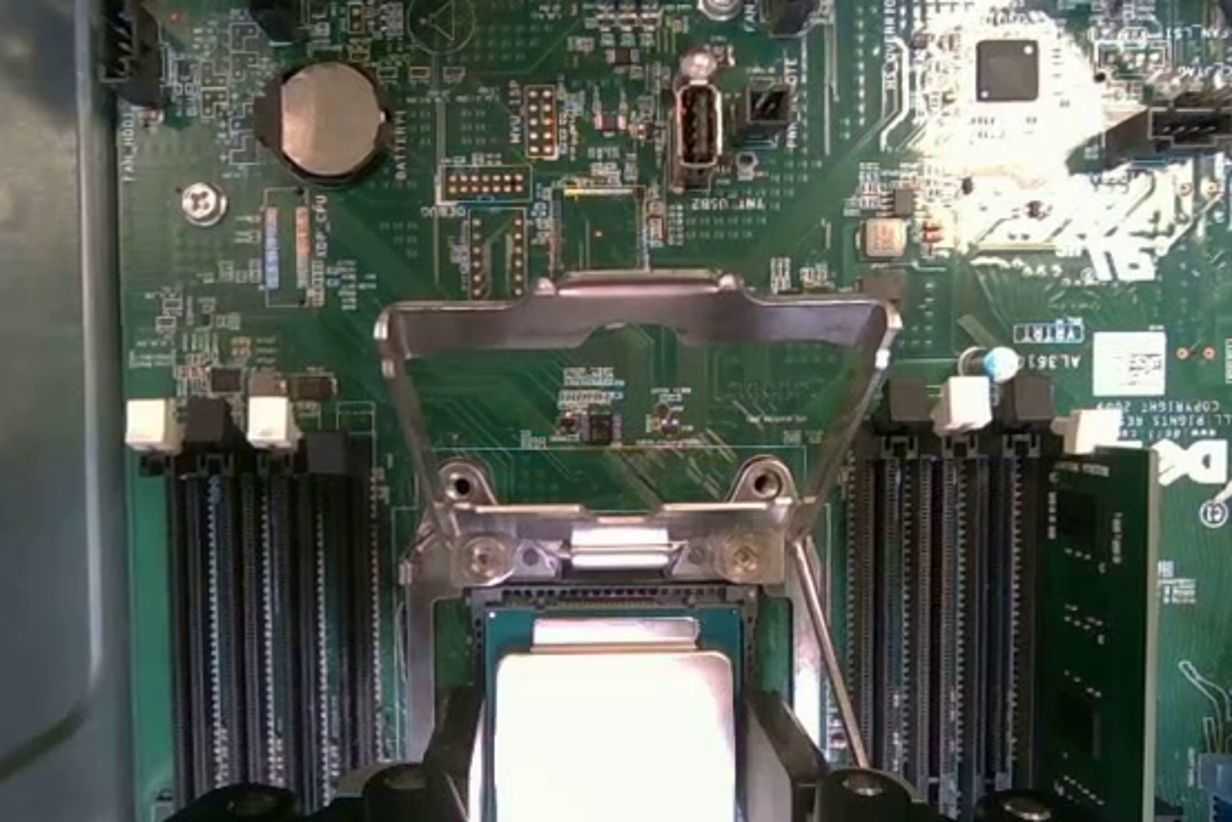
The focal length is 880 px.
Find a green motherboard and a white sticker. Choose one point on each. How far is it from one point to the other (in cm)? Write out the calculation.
Green motherboard: at (618, 235), depth: about 16.1 cm
White sticker: at (1128, 359), depth: about 15.9 cm
Difference in the image plane: about 9.6 cm
Depth difference = 16.1 - 15.9 = 0.2 cm
Straight-line distance = sqrt(difference in the image plane^2 + depth difference^2) = sqrt(9.6^2 + 0.2^2) = 9.6 cm
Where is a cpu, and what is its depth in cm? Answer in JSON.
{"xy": [618, 769], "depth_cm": 15.6}
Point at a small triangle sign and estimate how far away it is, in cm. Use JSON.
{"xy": [435, 21], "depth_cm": 16.0}
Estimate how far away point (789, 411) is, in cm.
16.1
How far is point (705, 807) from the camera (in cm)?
15.5
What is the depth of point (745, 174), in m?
0.16
